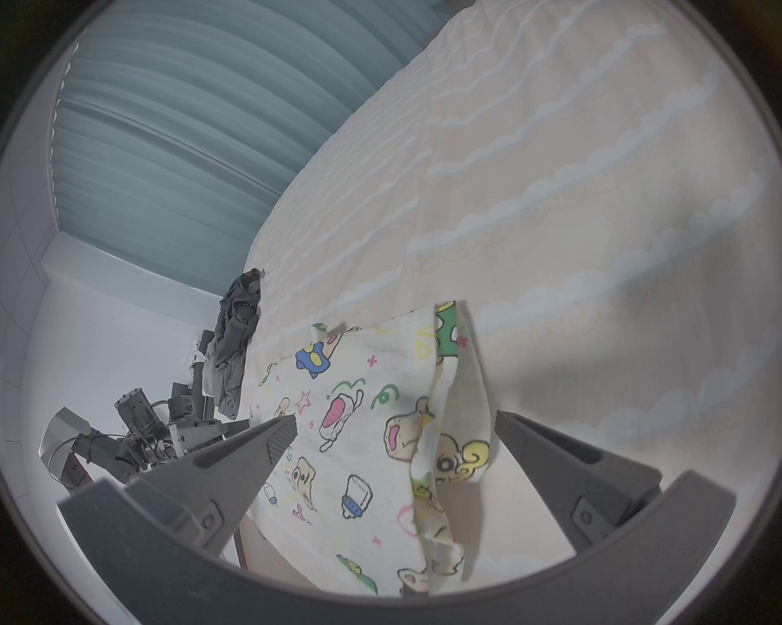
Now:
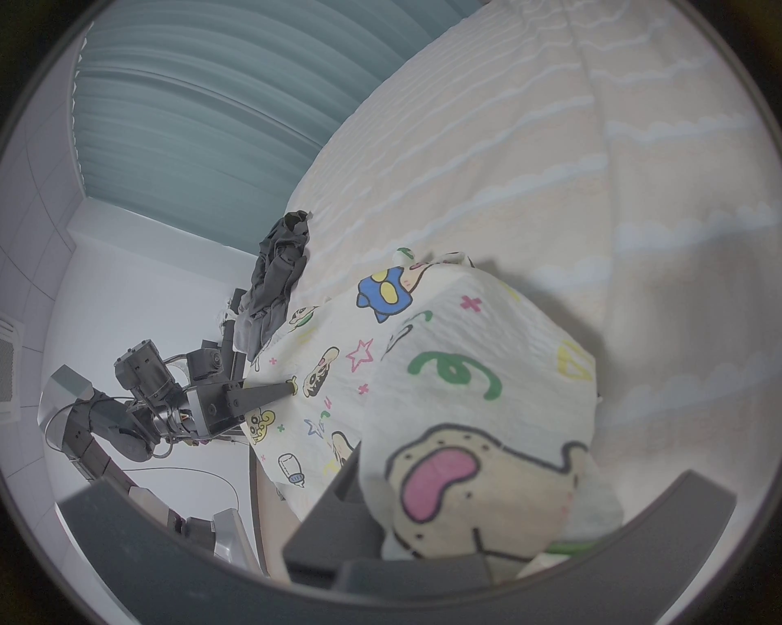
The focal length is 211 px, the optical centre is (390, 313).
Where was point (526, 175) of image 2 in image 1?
[365, 281]
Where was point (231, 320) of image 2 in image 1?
[200, 362]
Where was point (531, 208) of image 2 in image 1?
[362, 311]
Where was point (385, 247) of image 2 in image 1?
[298, 324]
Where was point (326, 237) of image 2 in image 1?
[271, 300]
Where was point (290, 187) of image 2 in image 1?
[253, 232]
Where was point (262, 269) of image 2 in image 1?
[223, 324]
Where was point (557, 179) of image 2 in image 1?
[379, 287]
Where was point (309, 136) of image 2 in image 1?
[268, 186]
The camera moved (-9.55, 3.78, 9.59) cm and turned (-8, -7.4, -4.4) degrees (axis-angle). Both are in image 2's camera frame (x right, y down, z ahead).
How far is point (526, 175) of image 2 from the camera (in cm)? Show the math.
In image 1: (365, 281)
Lens distortion: too large to triangulate
Depth by eye ≈ 12.3 cm
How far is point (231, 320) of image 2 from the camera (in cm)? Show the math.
In image 1: (200, 362)
Lens distortion: too large to triangulate
Depth by eye ≈ 193.5 cm
